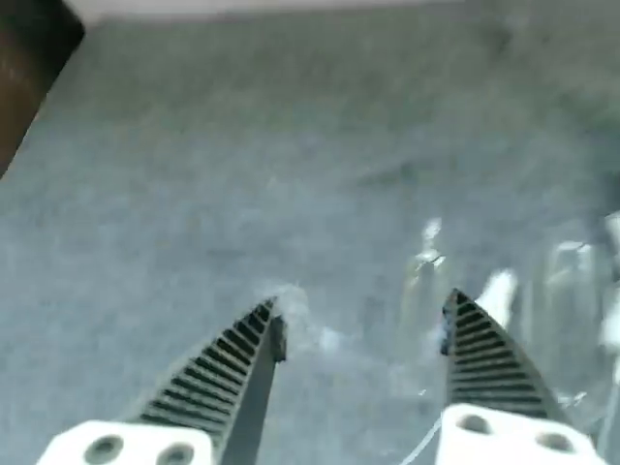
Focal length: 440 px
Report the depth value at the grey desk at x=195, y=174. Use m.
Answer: ~0.378 m
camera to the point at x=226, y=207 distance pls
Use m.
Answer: ~0.355 m
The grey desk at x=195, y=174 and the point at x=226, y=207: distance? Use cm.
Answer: ~4.8 cm
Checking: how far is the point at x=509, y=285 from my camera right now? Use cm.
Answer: ~27.5 cm
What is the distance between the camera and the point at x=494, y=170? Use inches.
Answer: ~12.2 in
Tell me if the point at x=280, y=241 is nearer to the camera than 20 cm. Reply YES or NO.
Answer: NO
